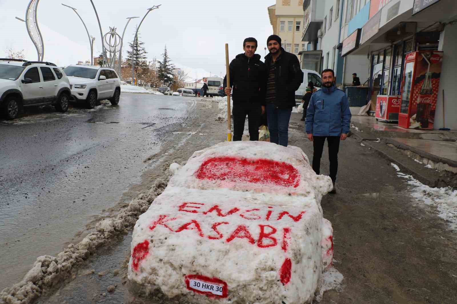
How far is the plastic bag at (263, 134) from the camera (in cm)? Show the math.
Edge pixels: (263, 124), (263, 141)
True size ≈ 30.0 cm
Size in the image = 141 − 124 = 17 px
Focal length ≈ 350 px
Depth = focal length × true size / size in the image = 350 × 30.0 / 17 = 617.6 cm
